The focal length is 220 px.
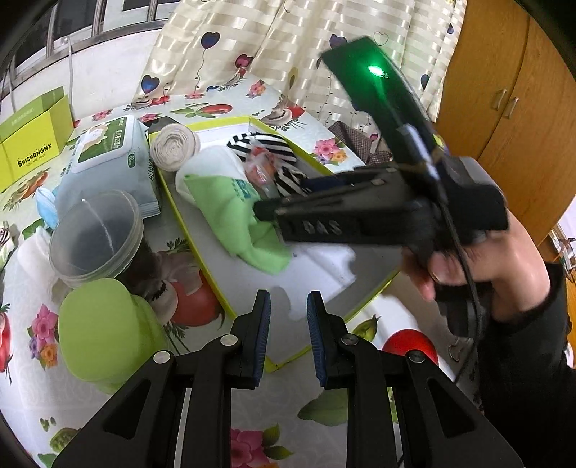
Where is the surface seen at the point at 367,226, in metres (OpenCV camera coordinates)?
(0.036, -0.007, 0.095)

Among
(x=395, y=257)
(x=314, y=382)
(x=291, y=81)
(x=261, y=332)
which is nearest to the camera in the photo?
(x=261, y=332)

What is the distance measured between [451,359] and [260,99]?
515 millimetres

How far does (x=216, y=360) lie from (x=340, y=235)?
78 mm

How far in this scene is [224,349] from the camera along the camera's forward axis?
0.235 feet

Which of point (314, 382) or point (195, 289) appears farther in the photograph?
point (195, 289)

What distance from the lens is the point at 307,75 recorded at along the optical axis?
45.6cm

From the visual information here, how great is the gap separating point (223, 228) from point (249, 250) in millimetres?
25

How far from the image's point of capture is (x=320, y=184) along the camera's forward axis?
0.196 meters

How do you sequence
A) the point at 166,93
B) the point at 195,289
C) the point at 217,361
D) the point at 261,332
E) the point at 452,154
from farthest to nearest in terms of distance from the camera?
1. the point at 452,154
2. the point at 166,93
3. the point at 195,289
4. the point at 261,332
5. the point at 217,361

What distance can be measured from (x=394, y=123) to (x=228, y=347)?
4.44 inches

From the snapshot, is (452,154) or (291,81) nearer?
(291,81)

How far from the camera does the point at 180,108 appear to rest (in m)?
0.368

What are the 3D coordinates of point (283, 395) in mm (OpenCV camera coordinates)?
(-2, 97, 115)

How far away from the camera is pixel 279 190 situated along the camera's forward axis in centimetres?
19.4

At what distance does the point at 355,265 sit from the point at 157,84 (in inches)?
21.63

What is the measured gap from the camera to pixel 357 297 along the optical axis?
168 mm

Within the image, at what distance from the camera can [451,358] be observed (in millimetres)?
146

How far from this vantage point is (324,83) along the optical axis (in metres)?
0.574

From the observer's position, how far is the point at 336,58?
0.245 feet

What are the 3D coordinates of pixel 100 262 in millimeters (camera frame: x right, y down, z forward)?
(-99, 11, 86)

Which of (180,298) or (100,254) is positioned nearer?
(100,254)

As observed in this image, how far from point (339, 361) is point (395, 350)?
110 mm
